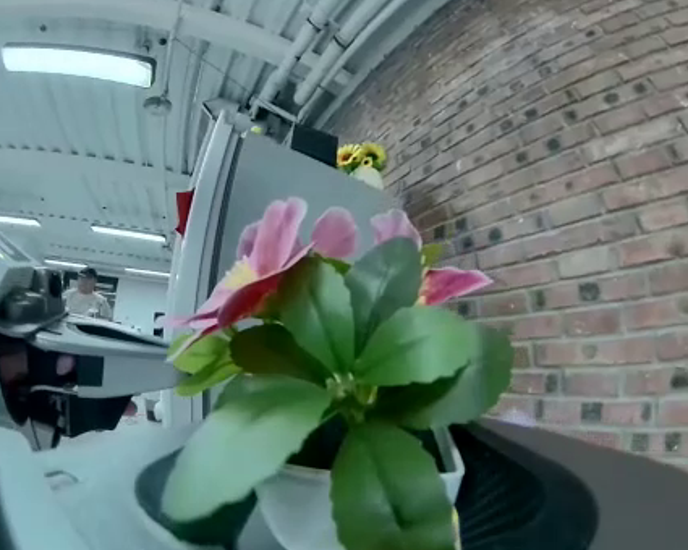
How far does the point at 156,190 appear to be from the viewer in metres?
2.668

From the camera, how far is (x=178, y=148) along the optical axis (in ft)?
7.022

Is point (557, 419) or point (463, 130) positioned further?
point (463, 130)

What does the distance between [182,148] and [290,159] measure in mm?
2471

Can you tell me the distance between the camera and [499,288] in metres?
0.519

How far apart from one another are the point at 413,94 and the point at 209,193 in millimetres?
933

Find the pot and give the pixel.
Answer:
(322, 505)

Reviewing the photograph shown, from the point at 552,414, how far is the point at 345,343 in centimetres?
56.6

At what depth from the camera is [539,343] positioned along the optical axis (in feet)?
1.367

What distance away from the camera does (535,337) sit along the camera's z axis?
428mm

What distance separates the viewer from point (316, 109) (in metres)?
1.653

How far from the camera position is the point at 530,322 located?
443 millimetres

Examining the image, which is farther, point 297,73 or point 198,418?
point 297,73

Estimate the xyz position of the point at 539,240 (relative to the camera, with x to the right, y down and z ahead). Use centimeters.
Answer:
(43.2, -8.4, 45.2)

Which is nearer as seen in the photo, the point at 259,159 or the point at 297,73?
the point at 259,159

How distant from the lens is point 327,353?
3.45 inches

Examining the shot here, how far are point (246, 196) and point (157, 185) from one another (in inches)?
124.48

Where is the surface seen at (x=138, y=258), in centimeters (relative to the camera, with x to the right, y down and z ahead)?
(-444.0, -43.4, 444.8)
